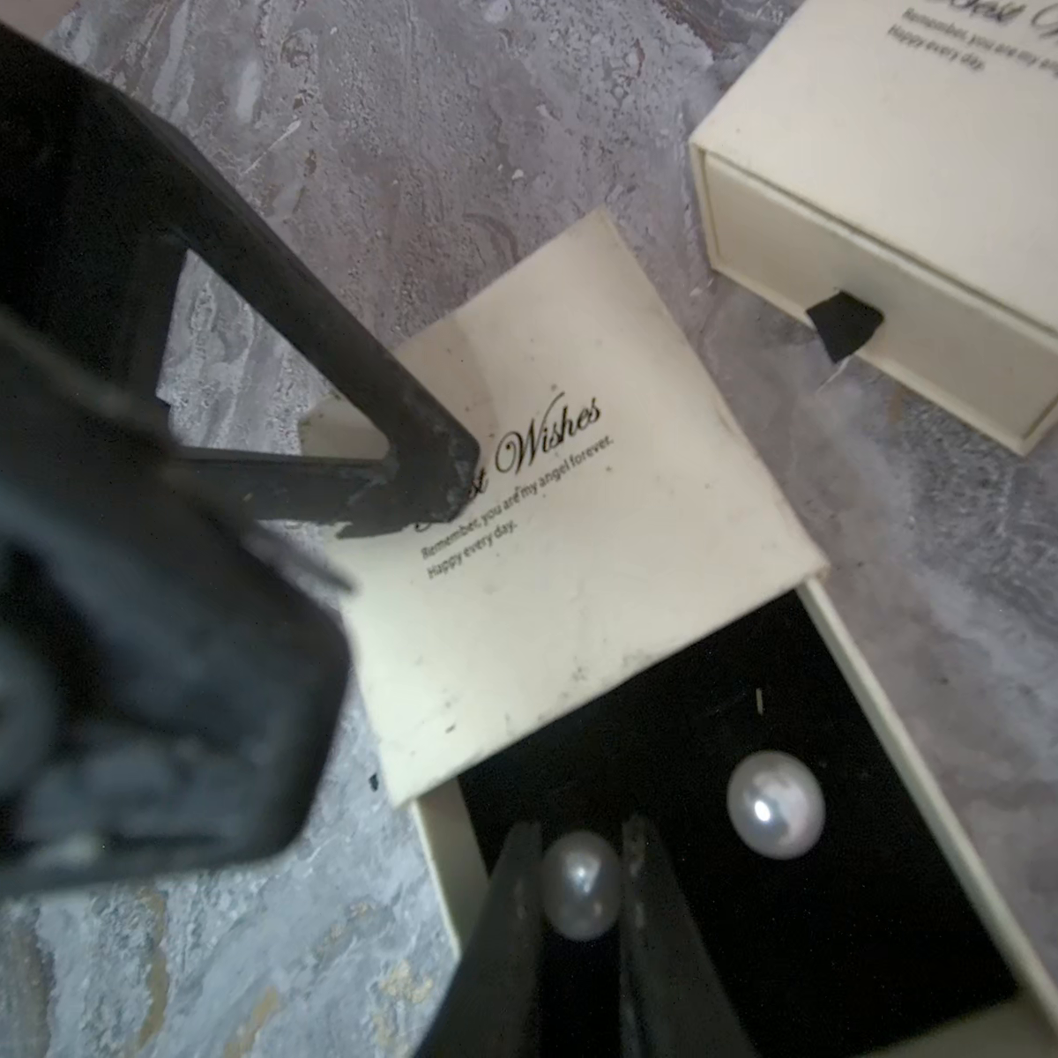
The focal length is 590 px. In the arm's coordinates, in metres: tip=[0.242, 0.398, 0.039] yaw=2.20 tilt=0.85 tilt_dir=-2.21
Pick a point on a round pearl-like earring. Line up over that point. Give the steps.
Round pearl-like earring: pixel (581, 861)
Going straight down, the gripper lands at: (589, 859)
Offset right in the picture ≈ 0.002 m
Offset up in the picture ≈ 0.001 m
Picture right, in the arm's axes = (cos(yaw), sin(yaw)) = (cos(2.20), sin(2.20)) = (-0.589, 0.808)
Picture up, in the arm's axes = (-sin(yaw), cos(yaw)) = (-0.808, -0.589)
Move = offset right × picture right + offset up × picture up = 0.002 × (-0.589, 0.808) + 0.001 × (-0.808, -0.589) = (-0.002, 0.001) m
Goal = tip + move = (0.242, 0.398) + (-0.002, 0.001) = (0.240, 0.399) m
Length of the move = √((-0.002)² + 0.001²) = 0.002 m
Lined up before the move (within 0.02 m)? 0.002 < 0.02, so yes
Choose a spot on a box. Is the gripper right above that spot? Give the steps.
Box: pixel (981, 163)
Going straight down, the gripper lands at: (589, 859)
Offset right in the picture ≈ 0.070 m
Offset up in the picture ≈ 0.098 m
Picture right, in the arm's axes = (cos(yaw), sin(yaw)) = (cos(2.20), sin(2.20)) = (-0.589, 0.808)
Picture up, in the arm's axes = (-sin(yaw), cos(yaw)) = (-0.808, -0.589)
Move = offset right × picture right + offset up × picture up = 0.070 × (-0.589, 0.808) + 0.098 × (-0.808, -0.589) = (-0.120, -0.001) m
Goal = tip + move = (0.242, 0.398) + (-0.120, -0.001) = (0.122, 0.397) m
Length of the move = √((-0.120)² + (-0.001)²) = 0.120 m
Lined up (within 0.02 m)? 0.120 ≥ 0.02, so no
